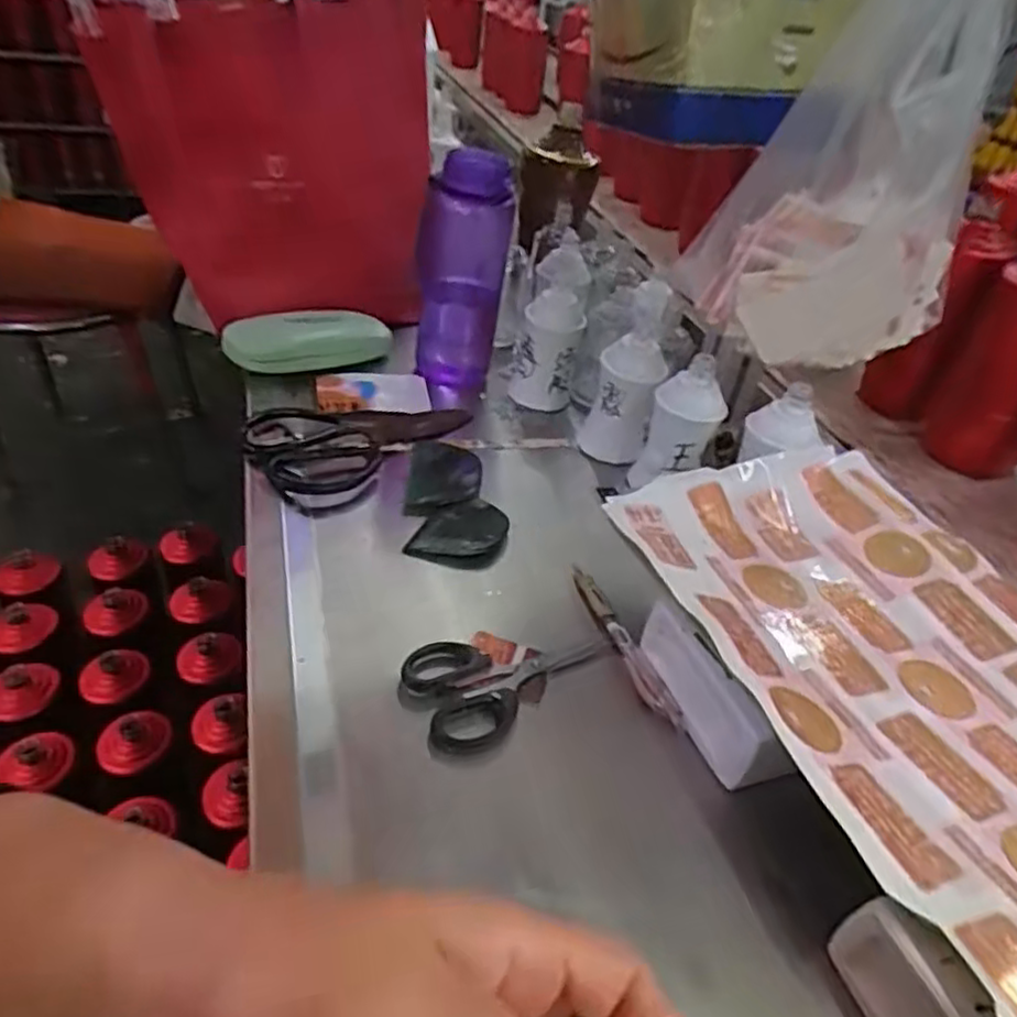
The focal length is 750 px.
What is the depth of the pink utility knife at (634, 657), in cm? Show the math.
Opposite edges: (573, 567), (678, 727)
Physical size across the line of sight ~ 12.0 cm
Size in the image = sqrt((678 - 573)**2 + (727 - 567)**2) = 191 px
Depth = focal length * physical size / size in the image = 750 * 12.0 / 191 = 47.1 cm
